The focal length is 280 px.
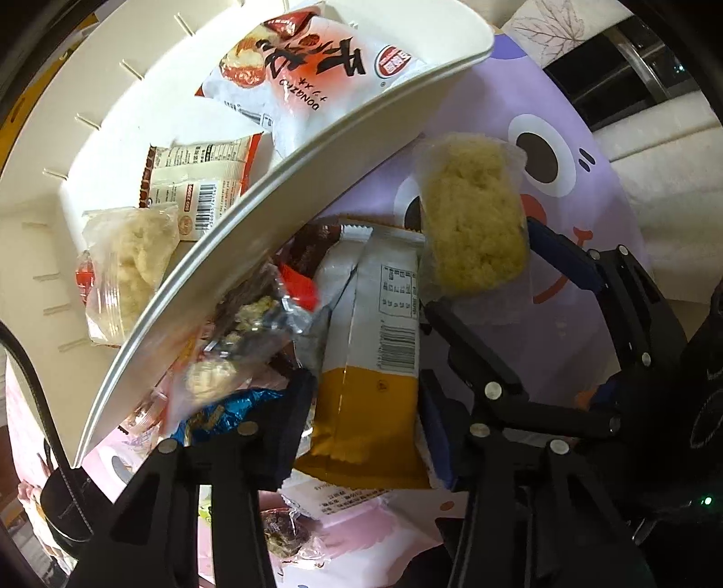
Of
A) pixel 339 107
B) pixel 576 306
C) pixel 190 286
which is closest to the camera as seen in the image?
pixel 190 286

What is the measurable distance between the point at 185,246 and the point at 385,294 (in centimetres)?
11.6

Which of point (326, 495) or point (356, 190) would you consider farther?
point (356, 190)

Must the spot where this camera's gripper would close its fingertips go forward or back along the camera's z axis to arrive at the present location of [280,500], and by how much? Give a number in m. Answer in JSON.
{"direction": "forward", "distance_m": 0.033}

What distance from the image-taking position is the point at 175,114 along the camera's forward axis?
13.2 centimetres

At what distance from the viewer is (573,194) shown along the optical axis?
151 mm

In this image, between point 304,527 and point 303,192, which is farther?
point 304,527

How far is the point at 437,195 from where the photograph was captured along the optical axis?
4.80 inches

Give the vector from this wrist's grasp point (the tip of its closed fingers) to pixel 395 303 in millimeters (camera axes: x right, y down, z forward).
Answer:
(15, -36, -13)

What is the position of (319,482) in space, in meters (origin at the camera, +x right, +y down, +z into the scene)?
(-0.021, 0.090, 0.121)

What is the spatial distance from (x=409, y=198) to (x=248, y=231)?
0.332ft

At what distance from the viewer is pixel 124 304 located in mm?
110

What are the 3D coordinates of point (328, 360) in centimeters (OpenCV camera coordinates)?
(-1.3, 2.1, 10.8)

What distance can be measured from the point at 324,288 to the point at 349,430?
0.058m

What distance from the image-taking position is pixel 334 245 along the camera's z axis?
131 millimetres

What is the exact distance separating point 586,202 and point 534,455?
0.645 ft

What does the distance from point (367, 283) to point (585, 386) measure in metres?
0.209

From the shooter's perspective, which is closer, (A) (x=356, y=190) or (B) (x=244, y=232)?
(B) (x=244, y=232)

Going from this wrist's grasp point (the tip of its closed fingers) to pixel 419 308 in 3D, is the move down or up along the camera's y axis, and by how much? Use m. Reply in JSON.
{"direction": "up", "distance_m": 0.034}

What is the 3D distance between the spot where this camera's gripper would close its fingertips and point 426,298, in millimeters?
50

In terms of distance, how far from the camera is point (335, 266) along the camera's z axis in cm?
12.0

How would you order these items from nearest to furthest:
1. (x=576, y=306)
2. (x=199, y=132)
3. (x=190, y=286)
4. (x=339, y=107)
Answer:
(x=190, y=286)
(x=339, y=107)
(x=199, y=132)
(x=576, y=306)

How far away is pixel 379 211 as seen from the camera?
149 millimetres

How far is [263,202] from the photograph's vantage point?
0.069 meters

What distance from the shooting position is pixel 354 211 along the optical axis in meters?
0.149

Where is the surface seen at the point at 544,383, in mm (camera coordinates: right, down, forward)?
(135, 56, 167)

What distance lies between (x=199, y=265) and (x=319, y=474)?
3.09 inches
